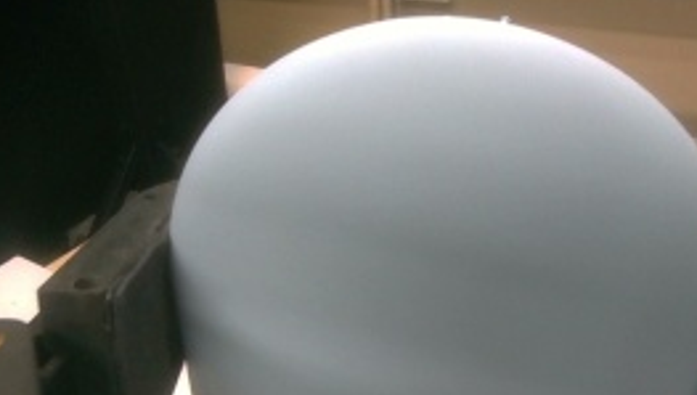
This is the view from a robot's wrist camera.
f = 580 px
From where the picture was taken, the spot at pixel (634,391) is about 7.0 centimeters away.
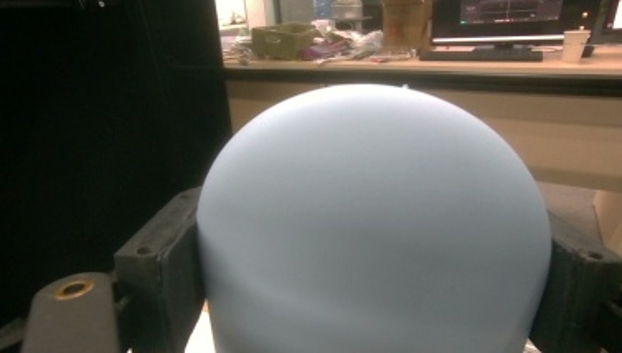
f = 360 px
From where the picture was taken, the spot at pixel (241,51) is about 185.8 centimeters away.
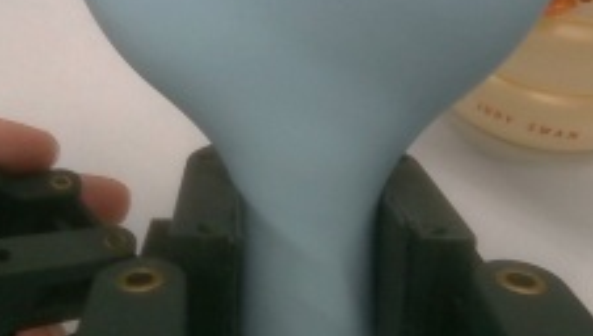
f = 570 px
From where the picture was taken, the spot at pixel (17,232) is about 12.2 centimeters away.
